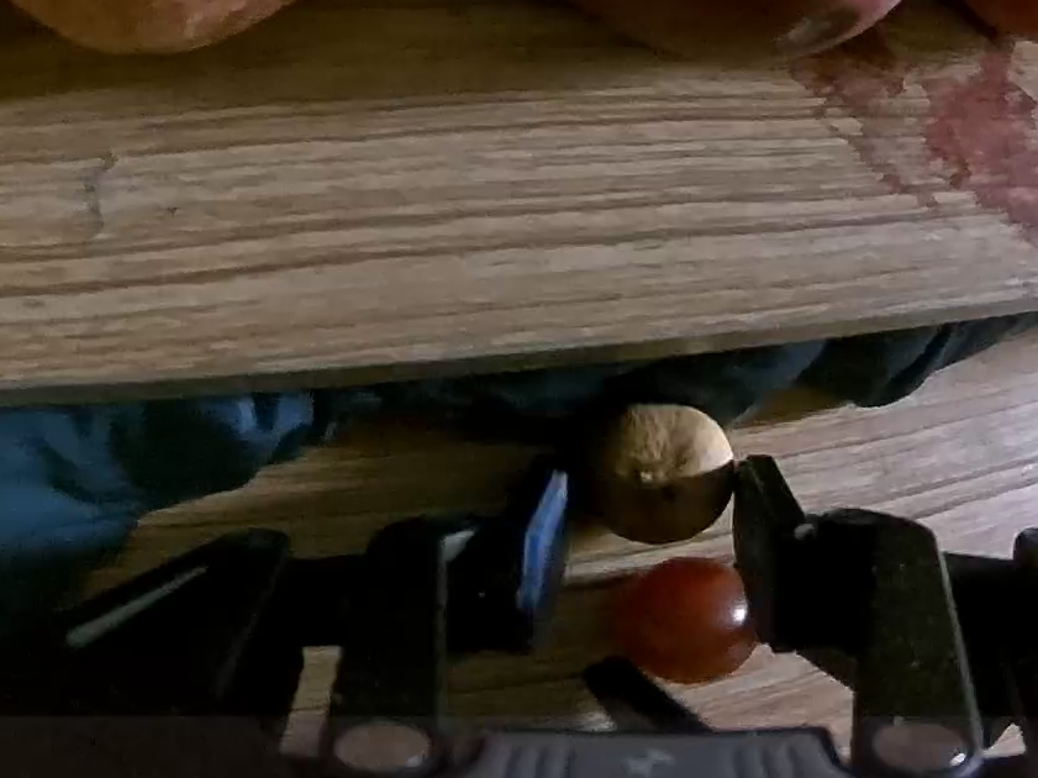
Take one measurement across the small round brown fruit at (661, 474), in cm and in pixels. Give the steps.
True size ≈ 2.4 cm
Edges: (661, 404), (661, 543)
Size in the image = 543 - 404 = 139 px
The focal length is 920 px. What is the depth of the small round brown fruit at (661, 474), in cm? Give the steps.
Distance = focal length · true size / size in the image = 920 · 2.4 / 139 = 15.9 cm
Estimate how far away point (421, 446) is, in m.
0.17
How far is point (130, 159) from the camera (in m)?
0.10
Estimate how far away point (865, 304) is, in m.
0.13
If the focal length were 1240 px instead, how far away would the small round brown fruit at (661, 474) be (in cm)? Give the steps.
Distance = focal length · true size / size in the image = 1240 · 2.4 / 139 = 21.4 cm
